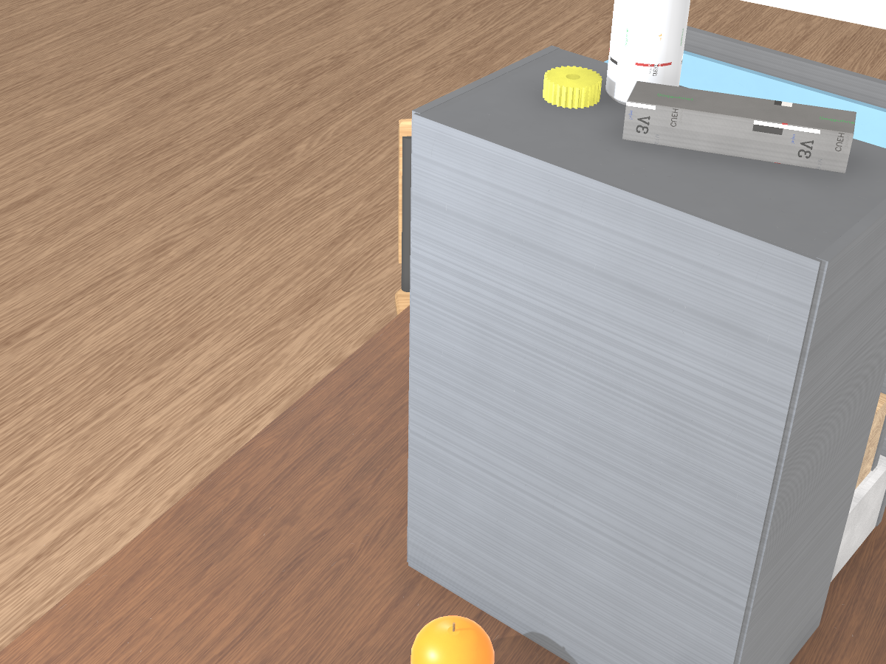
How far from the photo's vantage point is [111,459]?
9.791ft

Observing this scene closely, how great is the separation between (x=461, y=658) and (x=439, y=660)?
2.2cm

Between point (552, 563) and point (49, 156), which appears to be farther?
point (49, 156)

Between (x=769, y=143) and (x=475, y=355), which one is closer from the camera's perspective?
(x=769, y=143)

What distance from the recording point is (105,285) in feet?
11.87

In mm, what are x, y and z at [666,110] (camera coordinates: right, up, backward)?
(187, 186, -1076)

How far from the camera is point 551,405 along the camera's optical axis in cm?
118.2

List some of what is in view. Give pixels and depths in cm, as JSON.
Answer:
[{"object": "box", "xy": [740, 126], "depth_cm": 106.3}]

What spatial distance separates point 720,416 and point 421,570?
489 mm

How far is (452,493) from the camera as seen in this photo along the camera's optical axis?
4.375 feet

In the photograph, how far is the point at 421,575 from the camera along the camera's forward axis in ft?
4.68

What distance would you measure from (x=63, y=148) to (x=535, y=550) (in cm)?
345.9

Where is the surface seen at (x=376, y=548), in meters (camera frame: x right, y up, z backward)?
(-0.075, -0.247, -1.462)

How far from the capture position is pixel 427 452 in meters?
1.33

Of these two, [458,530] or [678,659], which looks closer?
[678,659]

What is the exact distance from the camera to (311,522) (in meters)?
1.50

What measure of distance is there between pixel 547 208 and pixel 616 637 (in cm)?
45.0

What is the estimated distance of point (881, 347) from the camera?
1148 mm
